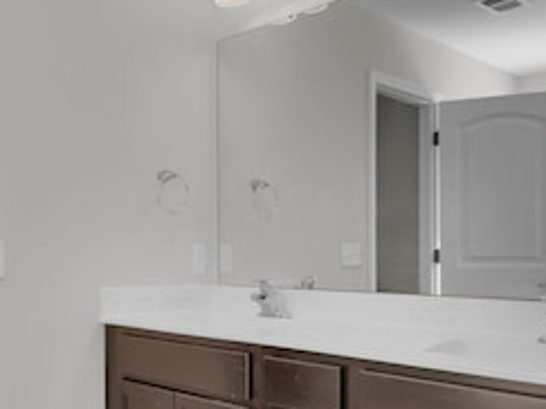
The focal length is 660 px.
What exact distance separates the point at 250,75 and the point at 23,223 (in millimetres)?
1096

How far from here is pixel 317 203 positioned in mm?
2451

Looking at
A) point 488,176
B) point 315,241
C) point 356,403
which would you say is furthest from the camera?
point 315,241

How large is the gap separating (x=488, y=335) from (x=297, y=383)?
581mm

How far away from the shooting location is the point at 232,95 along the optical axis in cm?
274

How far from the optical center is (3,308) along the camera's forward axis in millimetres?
2038

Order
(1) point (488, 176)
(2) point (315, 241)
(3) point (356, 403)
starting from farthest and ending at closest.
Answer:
(2) point (315, 241), (1) point (488, 176), (3) point (356, 403)

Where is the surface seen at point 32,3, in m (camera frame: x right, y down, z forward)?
(-0.81, -0.67, 2.19)

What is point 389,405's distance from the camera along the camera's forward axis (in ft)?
5.13

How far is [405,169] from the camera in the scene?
2.21 meters

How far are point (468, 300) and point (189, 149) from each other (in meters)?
1.26

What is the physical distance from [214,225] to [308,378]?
1142 millimetres

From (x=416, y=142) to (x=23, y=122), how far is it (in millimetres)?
1285

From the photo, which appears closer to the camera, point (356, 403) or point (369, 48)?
point (356, 403)

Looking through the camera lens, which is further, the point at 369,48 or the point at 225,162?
the point at 225,162

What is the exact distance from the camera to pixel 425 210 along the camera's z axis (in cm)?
213

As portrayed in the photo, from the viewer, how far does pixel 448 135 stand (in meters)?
2.10

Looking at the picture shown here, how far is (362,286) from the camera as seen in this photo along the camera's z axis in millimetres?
2257

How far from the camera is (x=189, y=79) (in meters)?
2.71

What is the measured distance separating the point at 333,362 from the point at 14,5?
153 centimetres

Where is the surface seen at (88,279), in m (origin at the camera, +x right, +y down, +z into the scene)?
(-0.67, 0.28, 2.30)

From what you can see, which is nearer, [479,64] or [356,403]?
[356,403]

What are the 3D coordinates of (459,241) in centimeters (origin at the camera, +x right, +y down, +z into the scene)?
(55, 12, 203)
